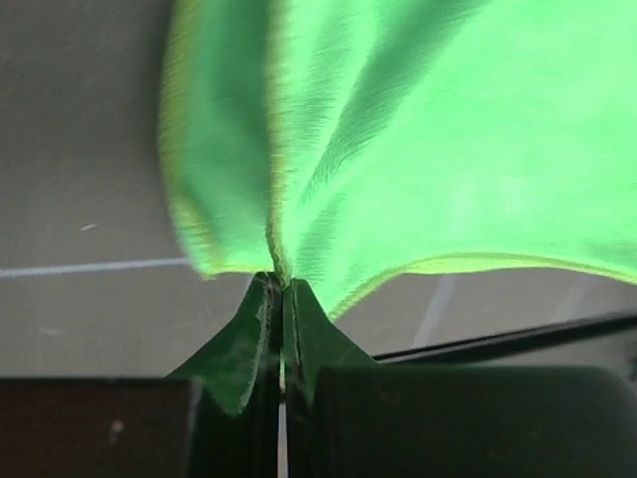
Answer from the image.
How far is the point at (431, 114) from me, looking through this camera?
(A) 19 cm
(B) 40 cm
A
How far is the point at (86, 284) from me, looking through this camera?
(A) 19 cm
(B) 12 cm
A
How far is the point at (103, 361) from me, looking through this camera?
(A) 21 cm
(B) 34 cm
A
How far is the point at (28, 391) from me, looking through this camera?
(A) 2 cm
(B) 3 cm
B
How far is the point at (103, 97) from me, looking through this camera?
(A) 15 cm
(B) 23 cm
A
